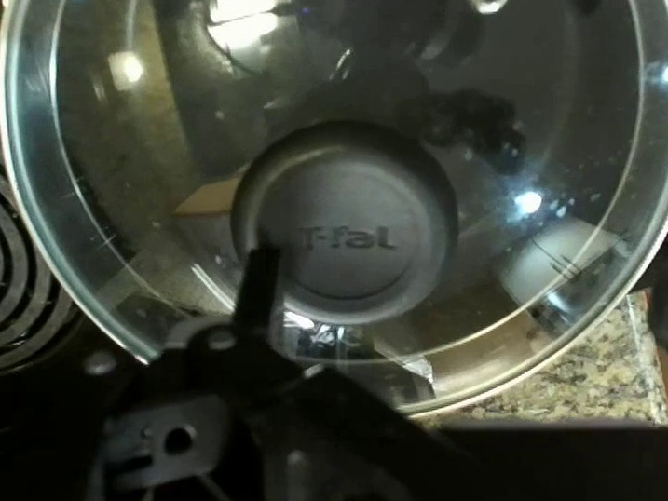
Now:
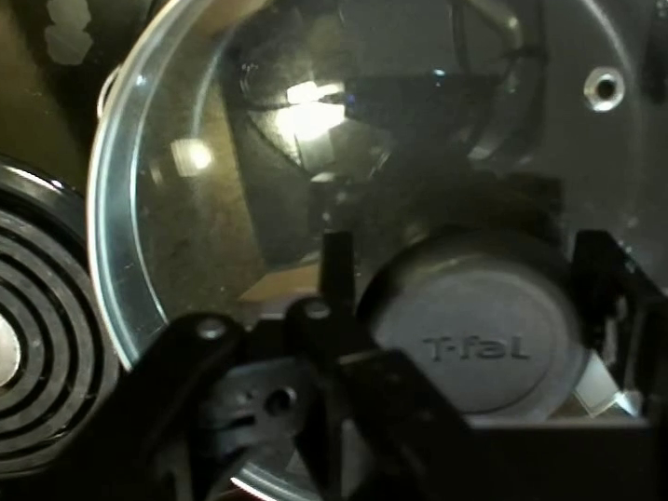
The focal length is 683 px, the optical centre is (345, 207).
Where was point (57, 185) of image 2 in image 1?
hidden
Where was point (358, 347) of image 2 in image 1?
on the gripper
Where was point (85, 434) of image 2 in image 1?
on the gripper
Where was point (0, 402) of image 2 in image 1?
out of view
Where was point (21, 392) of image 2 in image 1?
out of view
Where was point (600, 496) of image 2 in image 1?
on the gripper
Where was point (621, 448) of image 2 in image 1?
on the gripper
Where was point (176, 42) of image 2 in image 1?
out of view
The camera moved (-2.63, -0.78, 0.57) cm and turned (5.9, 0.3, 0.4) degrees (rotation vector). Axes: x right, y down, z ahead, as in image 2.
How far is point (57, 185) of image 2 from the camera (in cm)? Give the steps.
Match in image 1: hidden, so can't triangulate
Estimated depth ≈ 30.7 cm
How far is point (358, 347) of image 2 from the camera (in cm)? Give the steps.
Match in image 1: it moves with the camera, so can't triangulate
Estimated depth ≈ 11.1 cm
